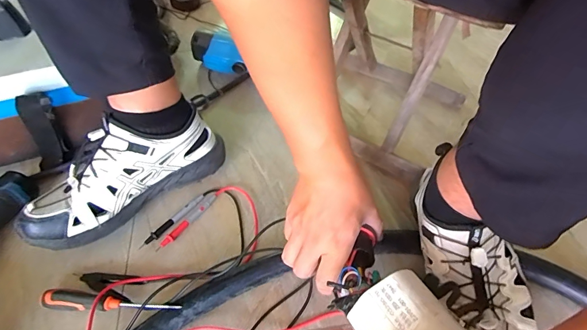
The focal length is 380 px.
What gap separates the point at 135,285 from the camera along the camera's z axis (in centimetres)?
47.1

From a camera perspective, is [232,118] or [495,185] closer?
[495,185]

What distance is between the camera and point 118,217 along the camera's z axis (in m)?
0.50

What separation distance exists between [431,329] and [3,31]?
662 mm

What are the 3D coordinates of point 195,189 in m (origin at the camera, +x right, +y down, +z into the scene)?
(-0.146, 0.036, 0.565)

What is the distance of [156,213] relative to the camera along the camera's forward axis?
542mm

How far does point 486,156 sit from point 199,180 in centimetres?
40.2

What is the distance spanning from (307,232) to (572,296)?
336 millimetres

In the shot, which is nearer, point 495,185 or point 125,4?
point 495,185

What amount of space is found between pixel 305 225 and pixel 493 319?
0.21 meters

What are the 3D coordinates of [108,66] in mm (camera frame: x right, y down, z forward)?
(-207, -110, 425)

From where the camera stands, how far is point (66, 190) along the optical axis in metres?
0.49

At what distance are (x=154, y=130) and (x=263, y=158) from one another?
18.5 centimetres

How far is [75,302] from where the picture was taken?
1.438 ft

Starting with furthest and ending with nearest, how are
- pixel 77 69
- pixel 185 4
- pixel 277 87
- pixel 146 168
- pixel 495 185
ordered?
pixel 185 4 > pixel 146 168 > pixel 77 69 > pixel 277 87 > pixel 495 185

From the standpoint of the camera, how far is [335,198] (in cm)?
37.4

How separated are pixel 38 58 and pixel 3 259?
0.874ft

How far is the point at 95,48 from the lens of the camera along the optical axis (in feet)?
1.35

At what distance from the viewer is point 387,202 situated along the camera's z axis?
570 millimetres

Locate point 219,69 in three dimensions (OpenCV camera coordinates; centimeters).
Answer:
(-14.6, -18.8, 75.0)

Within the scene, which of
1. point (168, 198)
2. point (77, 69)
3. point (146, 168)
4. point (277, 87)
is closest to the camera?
point (277, 87)

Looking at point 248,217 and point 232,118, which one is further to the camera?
point 232,118

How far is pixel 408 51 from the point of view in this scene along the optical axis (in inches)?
31.91
